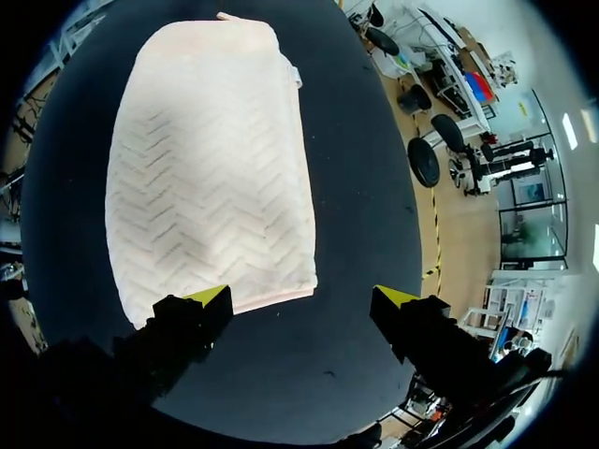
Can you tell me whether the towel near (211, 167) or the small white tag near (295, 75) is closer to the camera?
The towel
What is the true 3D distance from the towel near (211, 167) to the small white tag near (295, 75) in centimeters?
16.8 cm
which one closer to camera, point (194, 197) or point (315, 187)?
Point (194, 197)
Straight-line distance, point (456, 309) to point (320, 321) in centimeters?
224.9 cm
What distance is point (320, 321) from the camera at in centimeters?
20.7 cm
